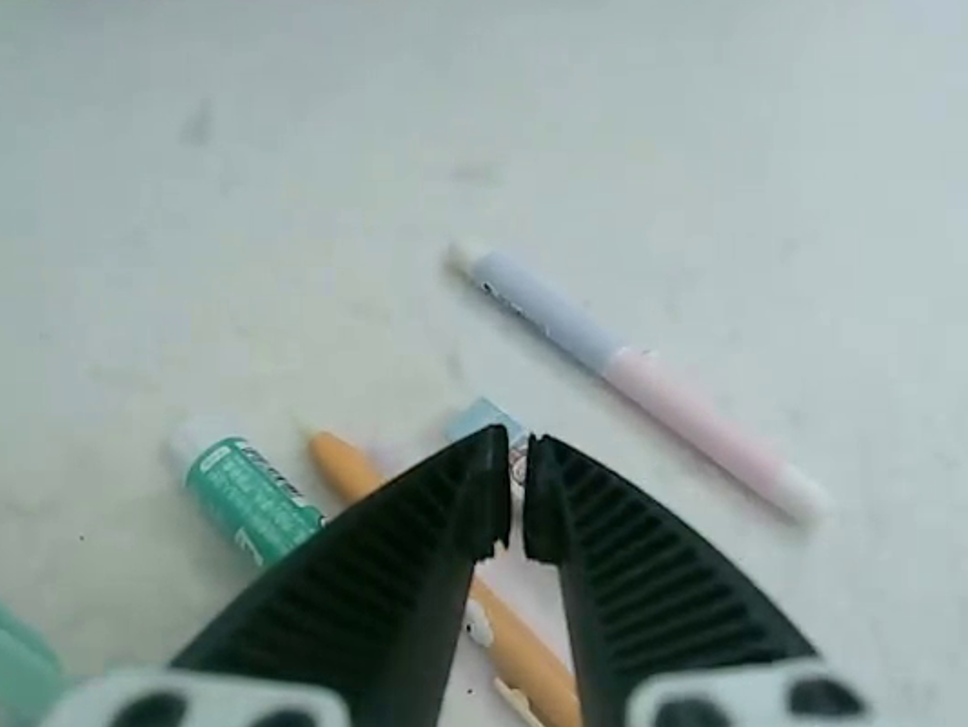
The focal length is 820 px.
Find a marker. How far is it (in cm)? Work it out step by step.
Location: (545, 308)
Edge pixels: (458, 244), (822, 513)
Size in pixels = √((822 - 458)² + (513 - 244)²) = 453 px
Real size ≈ 13.7 cm
Depth = focal length · real size / size in pixels = 820 · 13.7 / 453 = 24.8 cm
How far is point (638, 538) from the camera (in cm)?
10.9
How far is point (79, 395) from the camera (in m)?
0.235
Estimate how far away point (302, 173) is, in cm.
28.5
